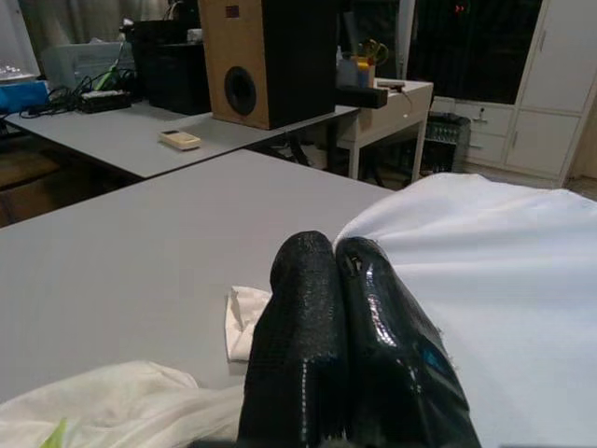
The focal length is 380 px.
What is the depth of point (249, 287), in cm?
39.3
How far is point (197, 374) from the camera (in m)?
0.298
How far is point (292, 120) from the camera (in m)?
0.949
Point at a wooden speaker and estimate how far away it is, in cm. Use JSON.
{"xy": [270, 49], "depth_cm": 83.2}
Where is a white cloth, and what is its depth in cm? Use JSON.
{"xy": [247, 302], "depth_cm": 35.0}
